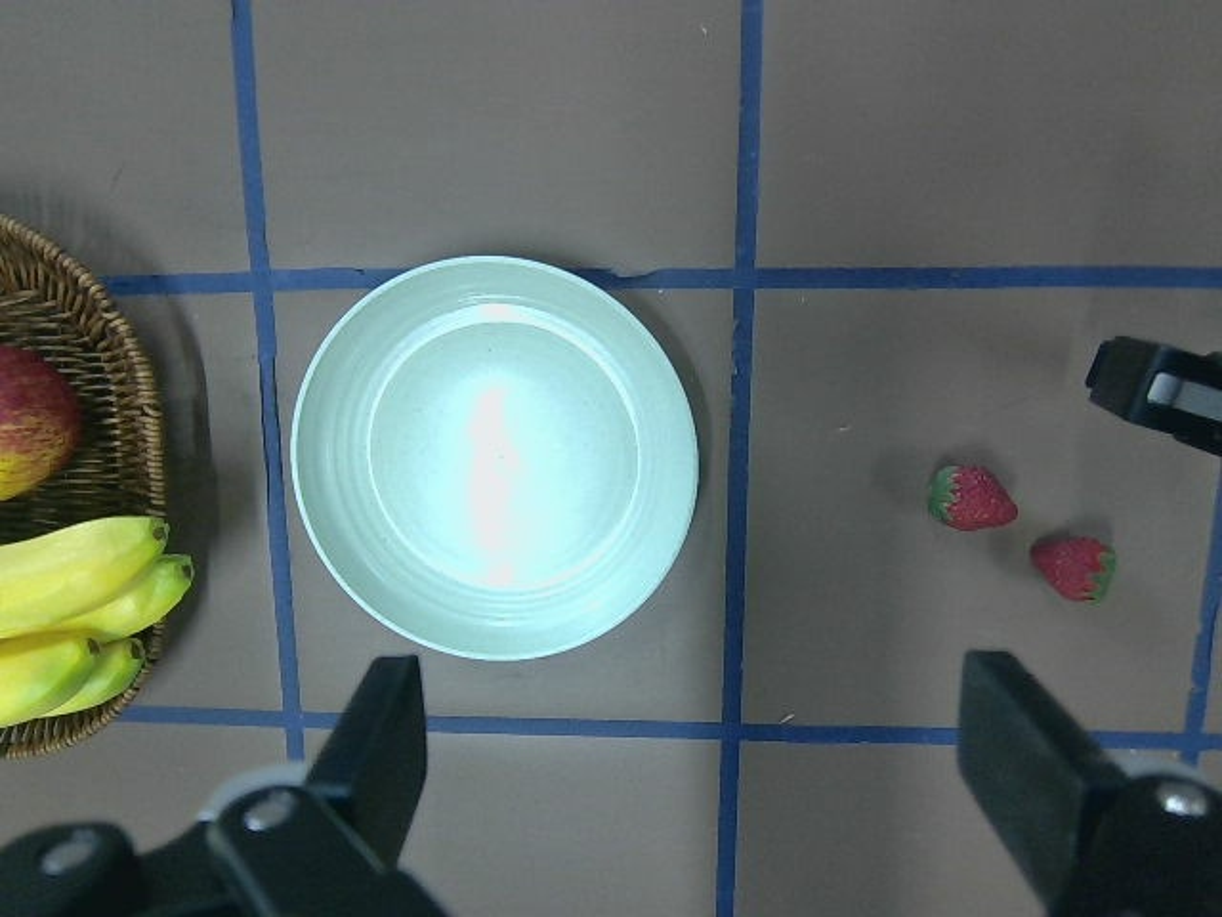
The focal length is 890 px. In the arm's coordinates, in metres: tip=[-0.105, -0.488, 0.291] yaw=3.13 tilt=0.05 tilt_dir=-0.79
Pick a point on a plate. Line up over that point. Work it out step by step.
Plate: at (493, 444)
Where the gripper would land: (684, 439)
Error right in the image ≈ -0.094 m
Error up in the image ≈ -0.003 m
Image right, in the arm's axes = (cos(yaw), sin(yaw)) = (cos(3.13), sin(3.13)) = (-1.000, 0.012)
Image up, in the arm's axes = (-sin(yaw), cos(yaw)) = (-0.012, -1.000)
Move = error right × image right + error up × image up = -0.094 × (-1.000, 0.012) + (-0.003) × (-0.012, -1.000) = (0.094, 0.002) m
New position = tip + move = (-0.105, -0.488) + (0.094, 0.002) = (-0.011, -0.486) m
Length of the move = √(0.094² + 0.002²) = 0.094 m
Lined up already (within 0.02 m)? 0.094 ≥ 0.02, so no
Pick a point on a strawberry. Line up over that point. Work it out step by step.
Strawberry: at (969, 497)
Where the gripper would land: (684, 439)
Error right in the image ≈ 0.131 m
Error up in the image ≈ -0.026 m
Image right, in the arm's axes = (cos(yaw), sin(yaw)) = (cos(3.13), sin(3.13)) = (-1.000, 0.012)
Image up, in the arm's axes = (-sin(yaw), cos(yaw)) = (-0.012, -1.000)
Move = error right × image right + error up × image up = 0.131 × (-1.000, 0.012) + (-0.026) × (-0.012, -1.000) = (-0.131, 0.028) m
New position = tip + move = (-0.105, -0.488) + (-0.131, 0.028) = (-0.236, -0.460) m
Length of the move = √((-0.131)² + 0.028²) = 0.134 m
Lined up already (within 0.02 m)? 0.134 ≥ 0.02, so no
